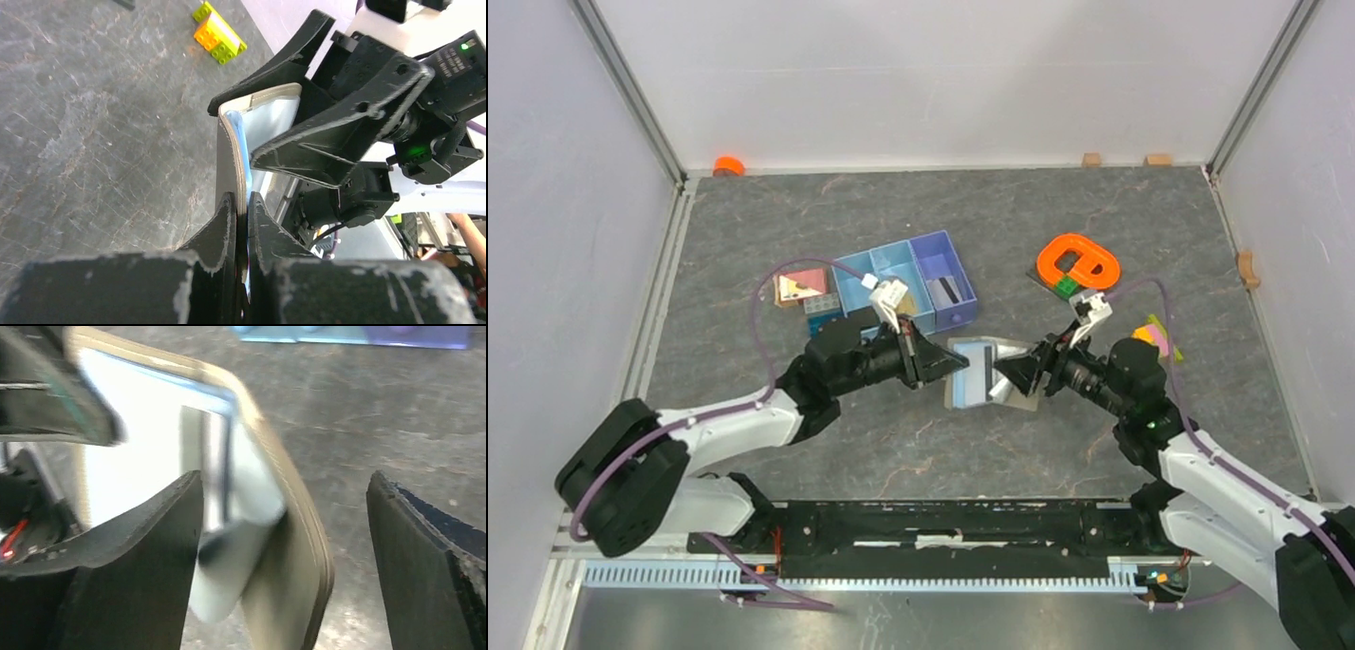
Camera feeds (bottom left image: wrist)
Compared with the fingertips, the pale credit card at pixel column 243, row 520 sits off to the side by 0.6 inches to the left.
